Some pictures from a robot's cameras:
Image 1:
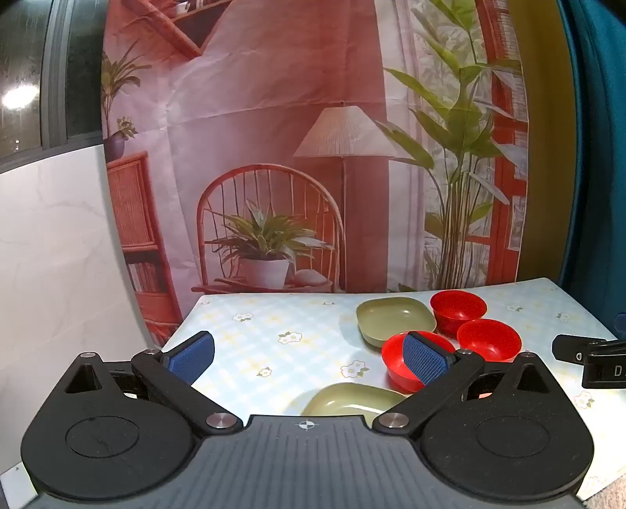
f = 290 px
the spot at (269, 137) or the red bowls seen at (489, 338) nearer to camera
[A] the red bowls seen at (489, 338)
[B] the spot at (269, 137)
[A] the red bowls seen at (489, 338)

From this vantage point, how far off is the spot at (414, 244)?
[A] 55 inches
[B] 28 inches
[B] 28 inches

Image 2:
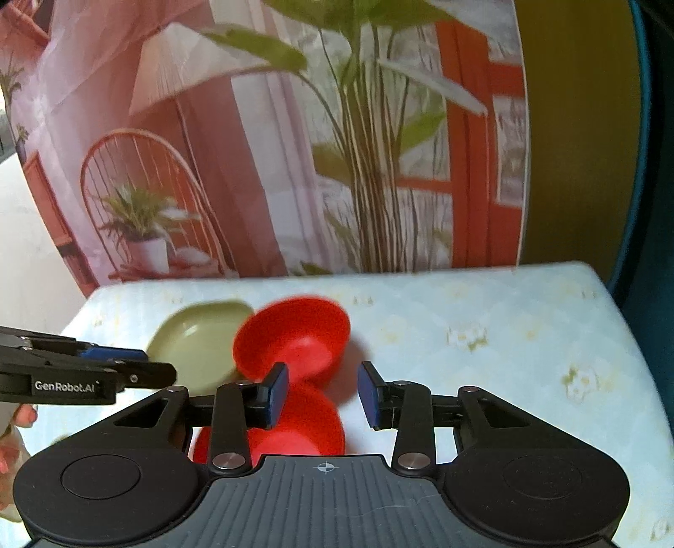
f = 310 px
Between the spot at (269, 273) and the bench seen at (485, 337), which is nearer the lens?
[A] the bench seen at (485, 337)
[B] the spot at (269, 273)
[A] the bench seen at (485, 337)

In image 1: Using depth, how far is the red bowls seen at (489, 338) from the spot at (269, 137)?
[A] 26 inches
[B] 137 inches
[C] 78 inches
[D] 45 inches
[A] 26 inches

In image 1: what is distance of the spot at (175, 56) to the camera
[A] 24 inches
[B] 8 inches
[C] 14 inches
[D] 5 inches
[A] 24 inches

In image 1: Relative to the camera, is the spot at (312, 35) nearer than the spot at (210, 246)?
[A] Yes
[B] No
[A] Yes

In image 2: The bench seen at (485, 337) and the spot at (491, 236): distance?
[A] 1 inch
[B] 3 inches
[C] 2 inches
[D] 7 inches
[D] 7 inches

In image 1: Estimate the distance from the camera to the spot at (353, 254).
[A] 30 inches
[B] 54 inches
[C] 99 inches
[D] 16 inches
[A] 30 inches

